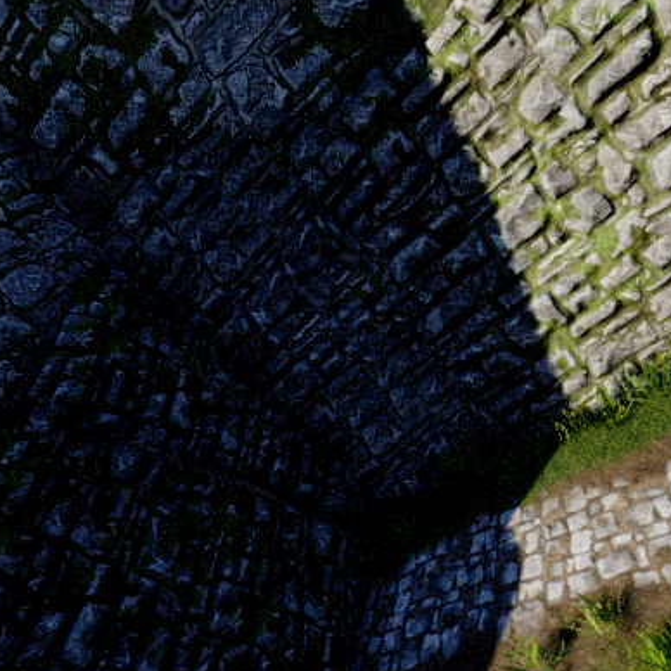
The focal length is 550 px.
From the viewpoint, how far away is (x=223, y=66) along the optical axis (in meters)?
8.48

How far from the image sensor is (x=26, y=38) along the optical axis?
9090mm

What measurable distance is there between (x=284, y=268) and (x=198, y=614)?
5.23 m

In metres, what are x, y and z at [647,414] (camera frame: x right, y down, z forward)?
(4.24, 1.07, 7.06)

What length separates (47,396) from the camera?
7384 millimetres

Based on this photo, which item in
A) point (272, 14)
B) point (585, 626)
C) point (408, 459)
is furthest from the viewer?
point (408, 459)

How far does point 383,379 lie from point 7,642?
5.85 m

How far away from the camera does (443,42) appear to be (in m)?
7.41

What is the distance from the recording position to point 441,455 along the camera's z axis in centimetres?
905

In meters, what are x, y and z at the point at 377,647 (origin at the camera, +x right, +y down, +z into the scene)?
(0.58, 4.29, 7.11)

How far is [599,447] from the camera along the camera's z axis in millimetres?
7210

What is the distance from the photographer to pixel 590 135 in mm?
7110

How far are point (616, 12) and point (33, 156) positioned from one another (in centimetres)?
882

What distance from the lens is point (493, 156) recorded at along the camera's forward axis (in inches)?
298

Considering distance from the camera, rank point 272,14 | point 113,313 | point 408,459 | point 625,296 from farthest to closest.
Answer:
point 408,459
point 113,313
point 272,14
point 625,296

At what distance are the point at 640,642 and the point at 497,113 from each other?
6.43 metres

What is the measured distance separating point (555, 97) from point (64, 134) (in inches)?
293

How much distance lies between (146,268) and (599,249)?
7.02 meters

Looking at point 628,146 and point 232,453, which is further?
point 232,453

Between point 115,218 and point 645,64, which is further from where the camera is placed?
point 115,218

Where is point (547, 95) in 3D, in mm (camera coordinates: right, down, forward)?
(2694, -2967, 7149)

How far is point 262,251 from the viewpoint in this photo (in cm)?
925

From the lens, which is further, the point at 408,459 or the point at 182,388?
the point at 408,459
